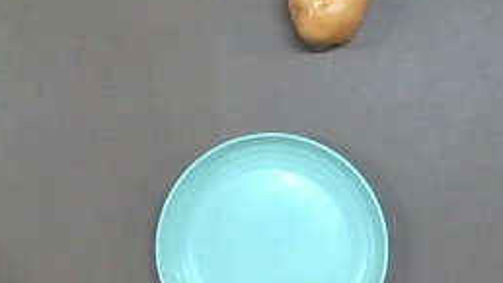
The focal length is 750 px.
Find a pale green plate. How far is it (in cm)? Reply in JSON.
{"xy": [273, 237], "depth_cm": 65.7}
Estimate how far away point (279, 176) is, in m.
0.651
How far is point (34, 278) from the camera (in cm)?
67.0
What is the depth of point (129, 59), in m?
0.652
